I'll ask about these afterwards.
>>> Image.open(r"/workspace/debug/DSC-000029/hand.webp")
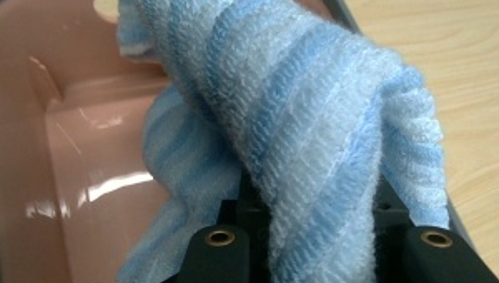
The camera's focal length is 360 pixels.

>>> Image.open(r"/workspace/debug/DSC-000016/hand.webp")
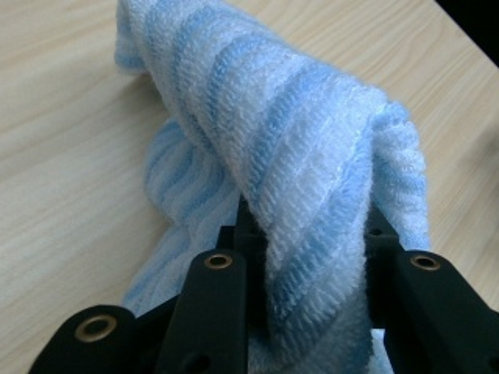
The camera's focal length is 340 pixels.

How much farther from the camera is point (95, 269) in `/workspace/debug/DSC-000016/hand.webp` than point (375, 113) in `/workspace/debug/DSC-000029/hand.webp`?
97 millimetres
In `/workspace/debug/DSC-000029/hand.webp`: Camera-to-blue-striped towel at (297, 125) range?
approx. 78 millimetres
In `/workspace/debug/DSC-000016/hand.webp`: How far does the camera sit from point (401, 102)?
approx. 279 millimetres
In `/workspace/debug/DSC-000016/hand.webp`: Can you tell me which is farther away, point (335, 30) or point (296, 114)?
point (335, 30)
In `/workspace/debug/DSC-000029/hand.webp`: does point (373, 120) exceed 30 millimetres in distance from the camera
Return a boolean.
true
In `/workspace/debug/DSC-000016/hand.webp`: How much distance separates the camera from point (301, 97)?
approx. 84 millimetres
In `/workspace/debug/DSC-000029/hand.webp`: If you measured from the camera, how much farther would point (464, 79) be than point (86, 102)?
approx. 91 millimetres
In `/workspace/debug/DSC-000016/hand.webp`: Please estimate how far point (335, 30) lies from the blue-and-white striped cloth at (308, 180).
approx. 256 millimetres
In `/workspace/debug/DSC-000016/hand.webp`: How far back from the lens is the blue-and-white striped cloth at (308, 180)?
approx. 77 millimetres
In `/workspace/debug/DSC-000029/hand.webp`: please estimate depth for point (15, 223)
approx. 149 millimetres
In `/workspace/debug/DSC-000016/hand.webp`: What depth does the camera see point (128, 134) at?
approx. 206 millimetres
